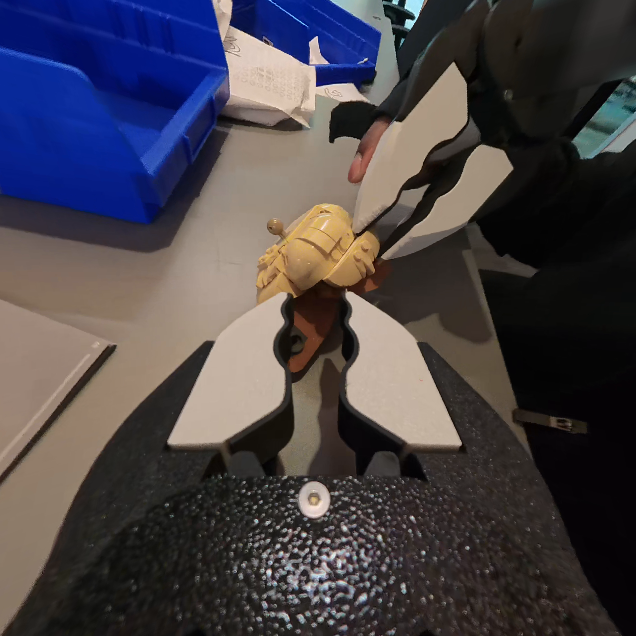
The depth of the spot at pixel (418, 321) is 23 centimetres.
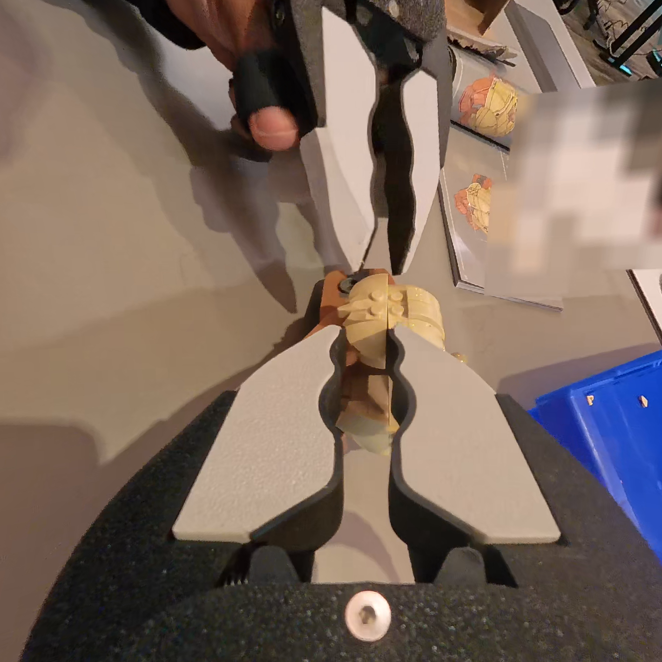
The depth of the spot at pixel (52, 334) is 17 centimetres.
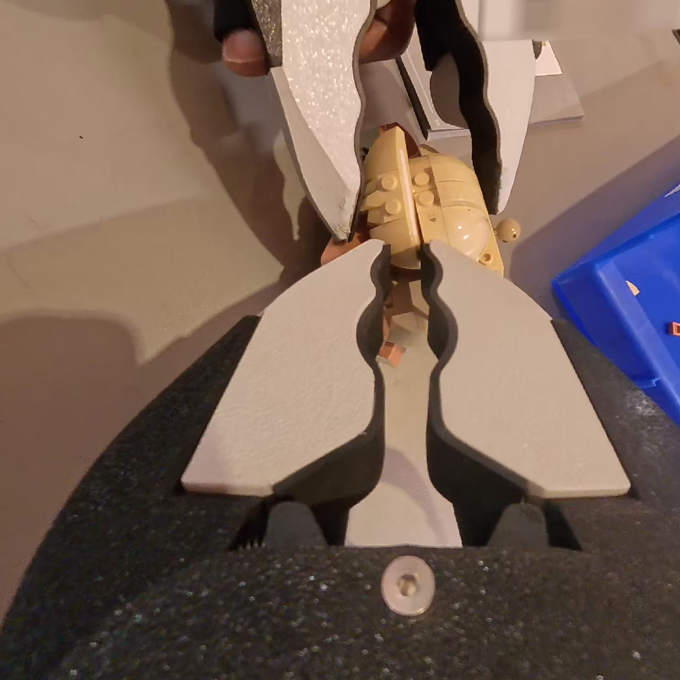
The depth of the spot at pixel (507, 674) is 5 centimetres.
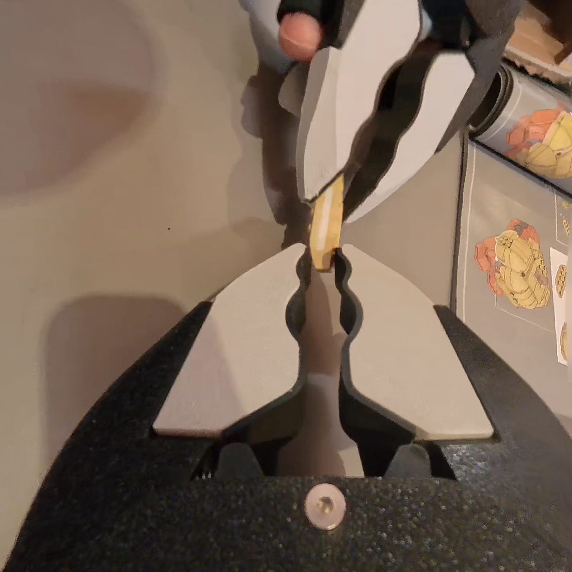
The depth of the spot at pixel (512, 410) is 6 centimetres.
